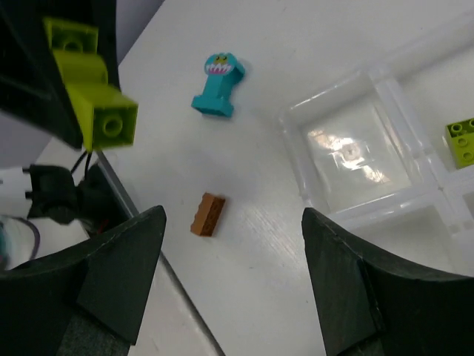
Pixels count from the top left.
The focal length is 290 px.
Would a gripper entering from the right border of the photo reach the lime green lego at column 78, row 67 sooner than one entering from the left border? -> no
If someone said the camera shows the small lime green brick at column 106, row 114 on the gripper's left, would you disagree or agree? -> agree
Which side of the image centre has room free of the small lime green brick at column 106, row 114, left or right? -> right
